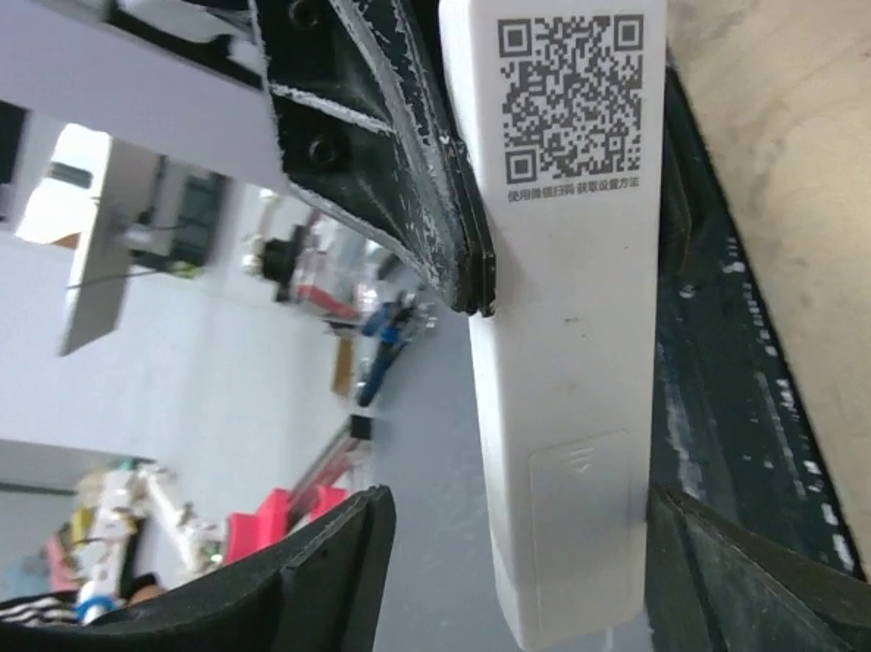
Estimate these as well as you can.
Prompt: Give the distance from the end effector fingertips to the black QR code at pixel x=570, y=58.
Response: 88 millimeters.

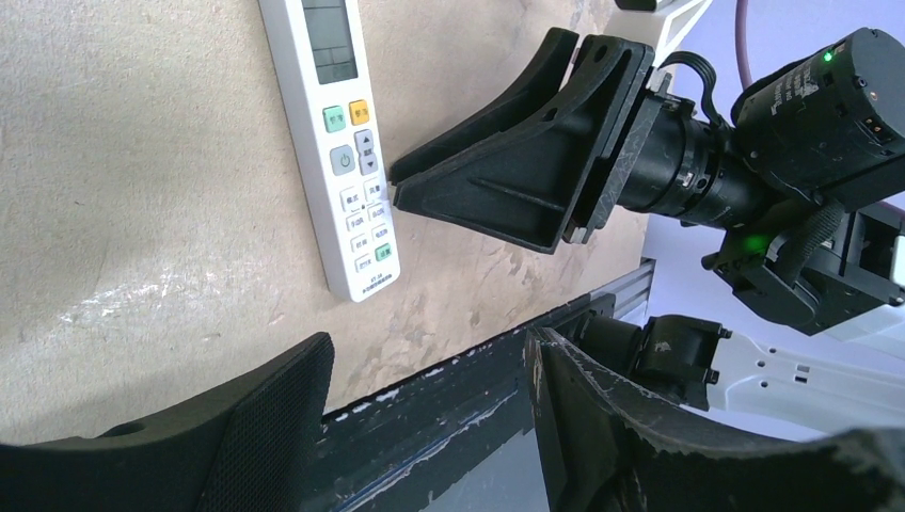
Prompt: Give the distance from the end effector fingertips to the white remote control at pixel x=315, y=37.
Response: 126 millimeters.

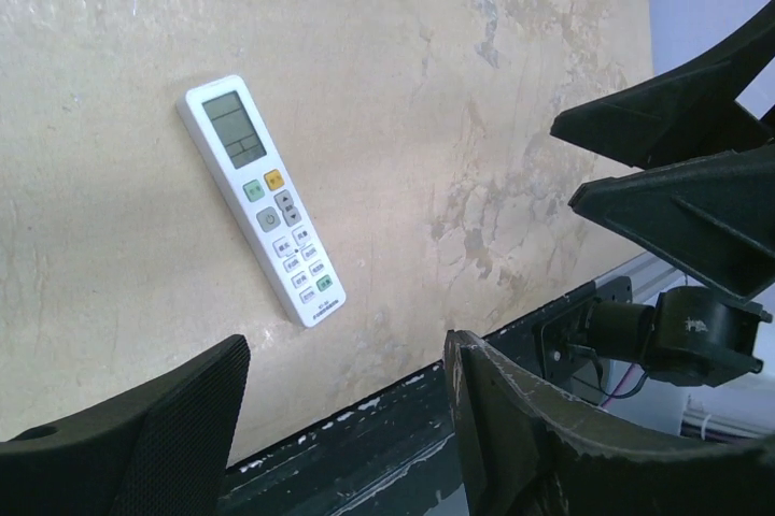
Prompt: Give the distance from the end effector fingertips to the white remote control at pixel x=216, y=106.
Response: 160 millimeters.

